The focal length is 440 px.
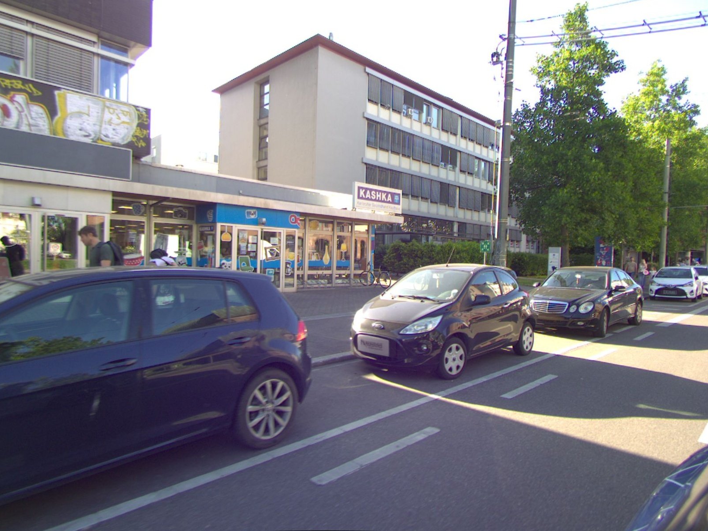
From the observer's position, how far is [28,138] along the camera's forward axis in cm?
955

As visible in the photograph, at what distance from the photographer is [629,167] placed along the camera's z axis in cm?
2273

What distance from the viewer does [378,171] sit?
34.4 meters

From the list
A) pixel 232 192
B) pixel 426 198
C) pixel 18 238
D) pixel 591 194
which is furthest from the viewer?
pixel 426 198

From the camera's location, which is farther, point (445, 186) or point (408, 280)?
point (445, 186)

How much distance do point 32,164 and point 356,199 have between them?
10.8m

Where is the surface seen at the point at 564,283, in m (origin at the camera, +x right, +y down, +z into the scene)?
(5.55, 0.45, 11.98)

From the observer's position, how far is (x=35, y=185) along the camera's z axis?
31.8 feet

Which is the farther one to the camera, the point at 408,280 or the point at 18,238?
the point at 18,238

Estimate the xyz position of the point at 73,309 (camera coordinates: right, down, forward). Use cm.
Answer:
(-249, 37, 375)

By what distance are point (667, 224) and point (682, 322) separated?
28596mm

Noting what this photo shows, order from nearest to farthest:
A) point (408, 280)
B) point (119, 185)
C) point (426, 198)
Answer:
point (408, 280), point (119, 185), point (426, 198)

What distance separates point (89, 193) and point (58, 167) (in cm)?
85

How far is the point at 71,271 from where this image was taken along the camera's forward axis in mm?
2891

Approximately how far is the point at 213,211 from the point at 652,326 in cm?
1199

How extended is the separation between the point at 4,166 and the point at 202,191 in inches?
183

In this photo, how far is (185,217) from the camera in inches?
543

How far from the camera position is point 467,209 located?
4435 centimetres

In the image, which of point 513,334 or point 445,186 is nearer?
point 513,334

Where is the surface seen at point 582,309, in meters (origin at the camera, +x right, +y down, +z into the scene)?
(4.77, 0.90, 9.54)

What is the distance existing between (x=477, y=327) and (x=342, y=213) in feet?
35.8

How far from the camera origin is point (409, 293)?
6507 millimetres

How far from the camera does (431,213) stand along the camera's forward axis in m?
39.5
